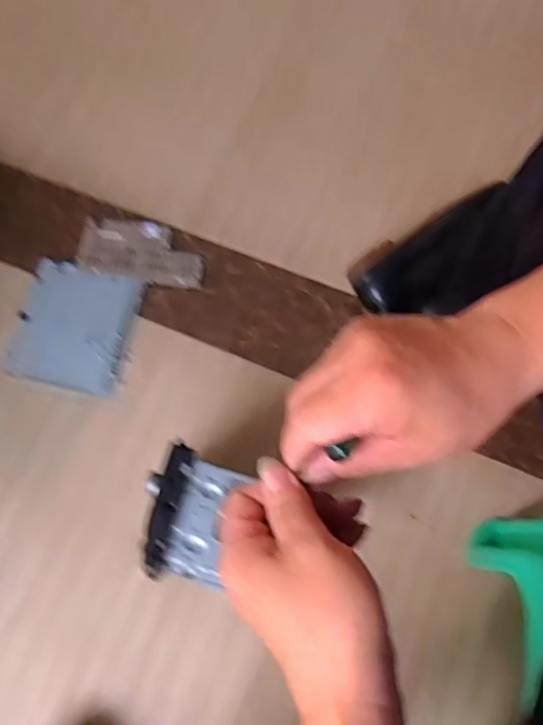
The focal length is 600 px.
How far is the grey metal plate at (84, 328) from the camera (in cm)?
84.4
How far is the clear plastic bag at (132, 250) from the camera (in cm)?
87.6
